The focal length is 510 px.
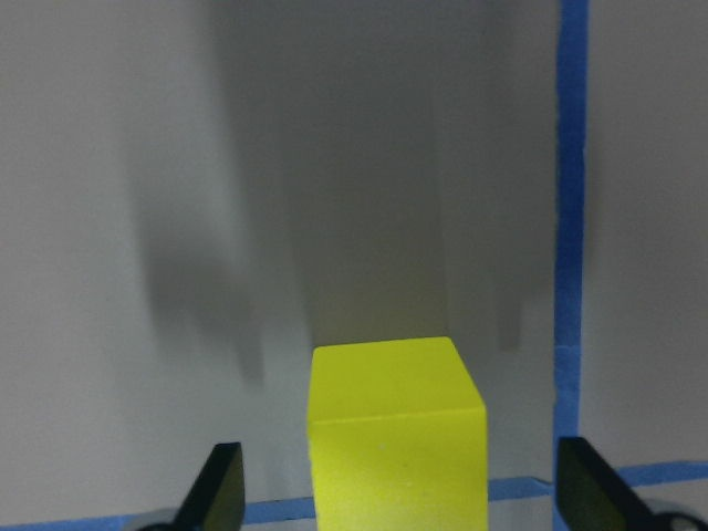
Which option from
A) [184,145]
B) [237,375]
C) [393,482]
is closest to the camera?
[393,482]

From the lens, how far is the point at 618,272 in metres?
0.182

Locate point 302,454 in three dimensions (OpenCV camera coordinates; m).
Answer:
(-0.021, 0.072, 0.199)

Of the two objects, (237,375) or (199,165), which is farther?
(237,375)

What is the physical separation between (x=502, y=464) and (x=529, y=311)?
6.4cm

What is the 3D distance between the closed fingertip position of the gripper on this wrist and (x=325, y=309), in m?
0.054

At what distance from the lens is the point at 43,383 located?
18.7 cm

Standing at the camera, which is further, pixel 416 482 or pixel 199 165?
pixel 199 165

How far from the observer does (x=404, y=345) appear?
0.182 m

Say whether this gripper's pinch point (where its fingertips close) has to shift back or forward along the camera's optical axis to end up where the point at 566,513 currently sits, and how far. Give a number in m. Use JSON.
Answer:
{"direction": "back", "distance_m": 0.021}

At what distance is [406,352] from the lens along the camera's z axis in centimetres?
17.8

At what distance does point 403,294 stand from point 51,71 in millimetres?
134

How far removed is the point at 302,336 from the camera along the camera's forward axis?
186 millimetres

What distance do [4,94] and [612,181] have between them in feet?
0.653

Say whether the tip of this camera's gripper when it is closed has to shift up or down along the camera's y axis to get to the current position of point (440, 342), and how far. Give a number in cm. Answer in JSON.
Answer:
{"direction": "up", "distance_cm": 3.1}

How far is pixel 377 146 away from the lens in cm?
16.8

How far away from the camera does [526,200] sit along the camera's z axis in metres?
0.174

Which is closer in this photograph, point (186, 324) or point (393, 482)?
point (393, 482)

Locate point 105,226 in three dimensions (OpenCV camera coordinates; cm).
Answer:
(-8.5, -1.4, 17.3)

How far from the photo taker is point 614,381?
19.4 centimetres

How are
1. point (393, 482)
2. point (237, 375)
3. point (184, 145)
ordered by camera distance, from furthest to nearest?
point (237, 375)
point (184, 145)
point (393, 482)

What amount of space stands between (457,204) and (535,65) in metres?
0.050

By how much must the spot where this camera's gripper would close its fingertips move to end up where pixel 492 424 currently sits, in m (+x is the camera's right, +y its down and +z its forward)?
(0.040, 0.003, 0.037)

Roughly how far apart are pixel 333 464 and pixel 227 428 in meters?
0.067

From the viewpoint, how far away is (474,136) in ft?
0.552

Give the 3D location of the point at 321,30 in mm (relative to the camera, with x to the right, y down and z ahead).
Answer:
(-11, -73, 159)

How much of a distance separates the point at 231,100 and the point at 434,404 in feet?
0.368
